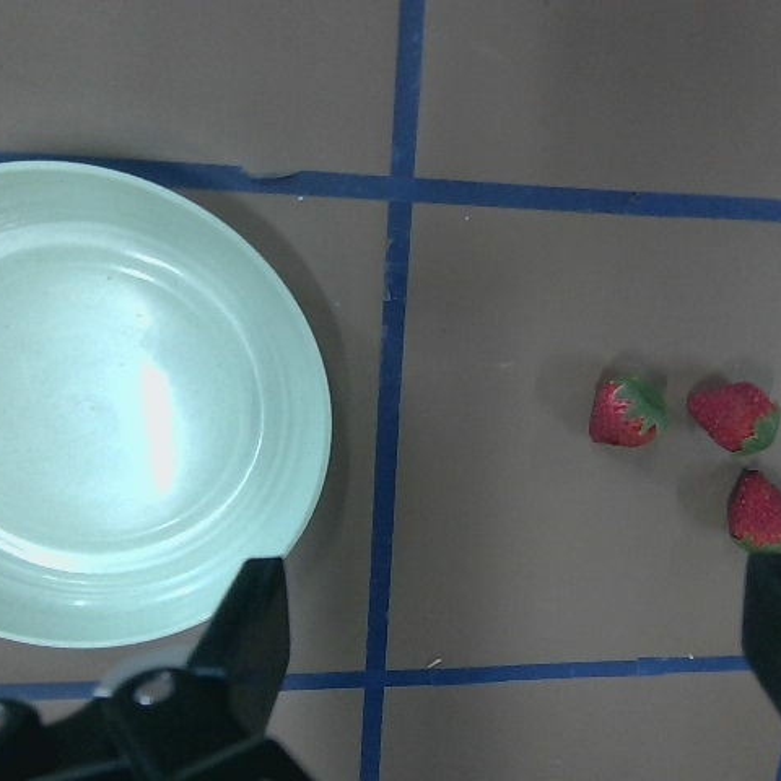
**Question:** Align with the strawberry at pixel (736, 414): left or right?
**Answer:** Right

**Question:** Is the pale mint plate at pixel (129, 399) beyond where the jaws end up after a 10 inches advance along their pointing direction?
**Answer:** No

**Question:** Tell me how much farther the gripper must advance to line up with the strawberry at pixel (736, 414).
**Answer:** 7.0 inches

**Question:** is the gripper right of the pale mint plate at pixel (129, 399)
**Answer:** Yes

